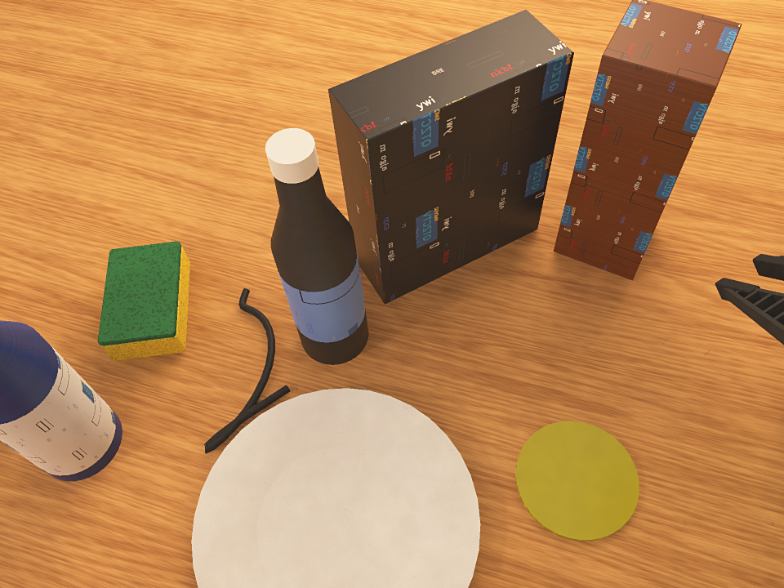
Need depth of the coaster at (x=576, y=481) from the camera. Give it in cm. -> 52.7cm
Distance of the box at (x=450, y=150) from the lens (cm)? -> 50.6cm
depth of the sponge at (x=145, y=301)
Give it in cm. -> 59.9cm
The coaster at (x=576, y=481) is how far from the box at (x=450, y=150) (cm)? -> 26.7cm
